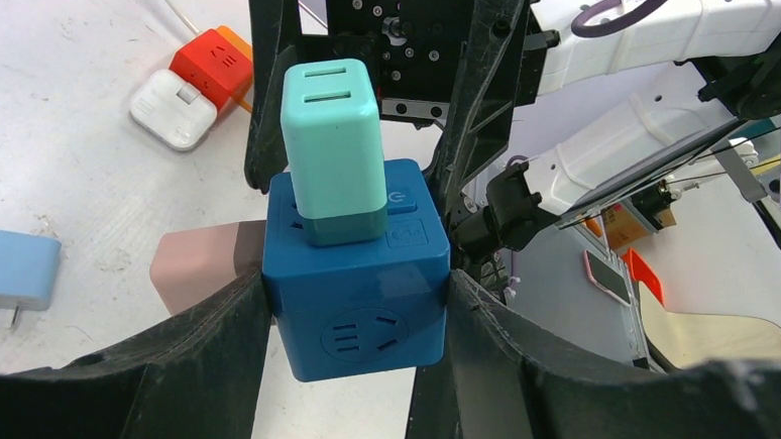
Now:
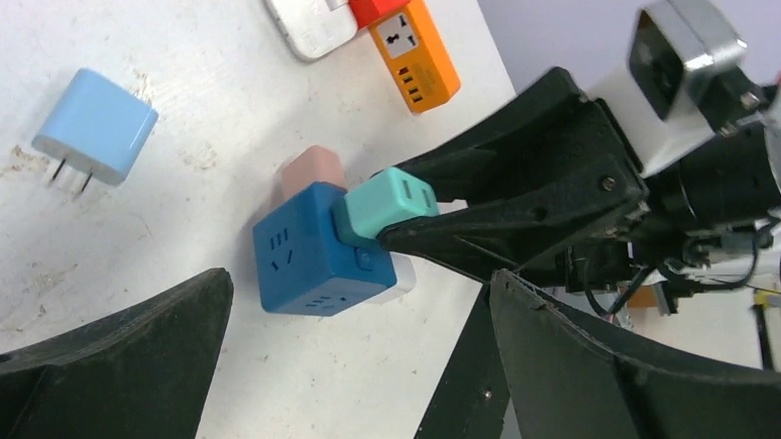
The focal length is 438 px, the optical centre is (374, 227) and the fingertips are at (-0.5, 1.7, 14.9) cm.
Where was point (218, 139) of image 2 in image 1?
[126, 242]
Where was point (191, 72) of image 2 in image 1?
[84, 198]
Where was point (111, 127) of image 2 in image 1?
[22, 266]
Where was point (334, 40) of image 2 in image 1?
[201, 126]
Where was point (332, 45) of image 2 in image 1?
[201, 130]
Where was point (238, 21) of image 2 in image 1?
[115, 143]
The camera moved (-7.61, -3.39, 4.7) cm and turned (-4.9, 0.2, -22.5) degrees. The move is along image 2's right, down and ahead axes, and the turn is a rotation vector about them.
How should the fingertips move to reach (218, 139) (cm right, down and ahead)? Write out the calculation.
In image 1: (126, 242)
Lens distortion: small
Corrected for the turn = (126, 242) rotated by (4.9, -0.2, 22.5) degrees = (142, 108)
Disparity in x = 142 - 218 = -76 px
Pixels from centre = 142 - 374 = -232 px
Depth = (focal length × move right - pixels from centre × move ahead) / disparity = (438 × (-7.61) - (-232) × 4.7) / (-76) = (-3333.18 - (-1090.4)) / (-76) = -2242.78 / (-76) = 29.5 cm
Right of the camera = (x - centre x) × depth / focal length = (218 - 374) × 29.5 / 438 = -10.5 cm
Down from the camera = (y - centre y) × depth / focal length = (139 - 227) × 29.5 / 438 = -5.9 cm
From the fingertips = (right, down, depth) - fingertips = (-10.5, -5.9, 29.5) - (-0.5, 1.7, 14.9) = (-10.0, -7.6, 14.6) cm
Would closing now pinch that exact spot? no
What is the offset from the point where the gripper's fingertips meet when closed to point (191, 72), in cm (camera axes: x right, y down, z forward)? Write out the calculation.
In image 1: (84, 198)
Lens distortion: small
Corrected for the turn = (84, 198) rotated by (4.9, -0.2, 22.5) degrees = (117, 49)
Disparity in x = 117 - 191 = -74 px
Pixels from centre = 117 - 374 = -257 px
Depth = (focal length × move right - pixels from centre × move ahead) / disparity = (438 × (-7.61) - (-257) × 4.7) / (-74) = (-3333.18 - (-1207.9)) / (-74) = -2125.28 / (-74) = 28.7 cm
Right of the camera ≈ -12.1 cm
Down from the camera ≈ -10.2 cm
From the fingertips = (right, down, depth) - fingertips = (-12.1, -10.2, 28.7) - (-0.5, 1.7, 14.9) = (-11.6, -11.9, 13.8) cm
Would closing now pinch that exact spot? no
